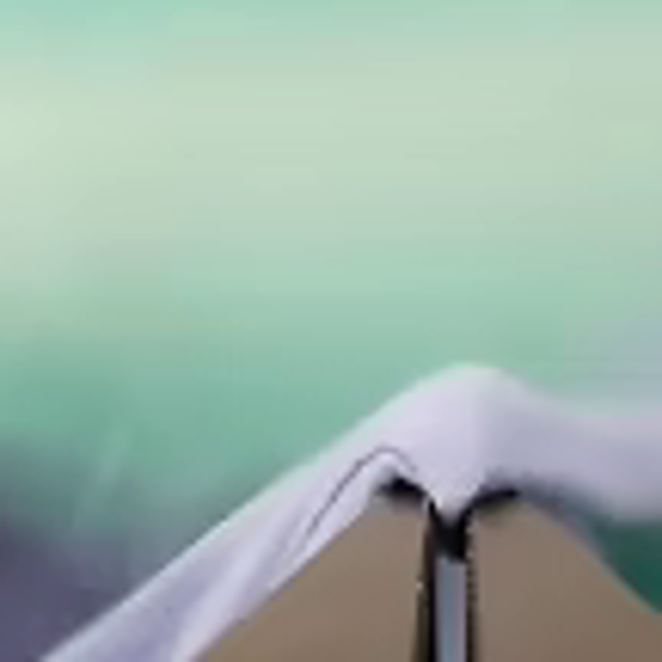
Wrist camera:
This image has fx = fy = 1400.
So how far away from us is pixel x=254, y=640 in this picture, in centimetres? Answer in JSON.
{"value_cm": 11.9}
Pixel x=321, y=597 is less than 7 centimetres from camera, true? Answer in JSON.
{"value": false}
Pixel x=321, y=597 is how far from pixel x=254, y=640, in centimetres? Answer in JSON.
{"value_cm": 1.1}
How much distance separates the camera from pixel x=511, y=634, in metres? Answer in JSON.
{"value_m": 0.121}
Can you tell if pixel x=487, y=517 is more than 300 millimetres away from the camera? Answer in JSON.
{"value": false}
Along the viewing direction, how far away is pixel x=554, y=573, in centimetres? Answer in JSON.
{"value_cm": 13.2}
